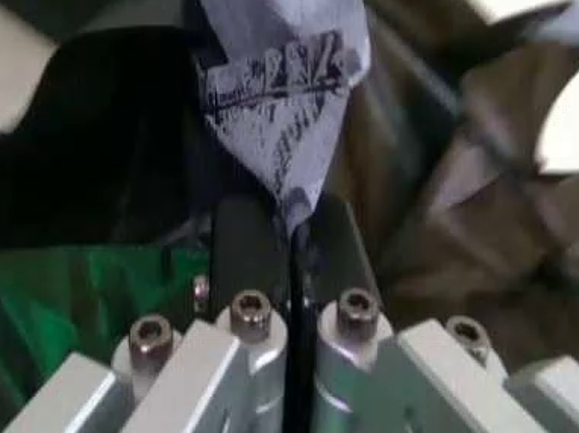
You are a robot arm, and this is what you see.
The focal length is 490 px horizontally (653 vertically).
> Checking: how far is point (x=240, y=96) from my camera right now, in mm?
128 mm or so.
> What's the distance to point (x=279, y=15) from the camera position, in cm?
That's 12.0 cm.
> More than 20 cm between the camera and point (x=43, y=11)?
yes
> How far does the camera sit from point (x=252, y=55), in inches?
The camera is 5.1 in from point (x=252, y=55).
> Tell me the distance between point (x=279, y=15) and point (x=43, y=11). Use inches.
It comes to 13.5 in.
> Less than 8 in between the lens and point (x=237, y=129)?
yes
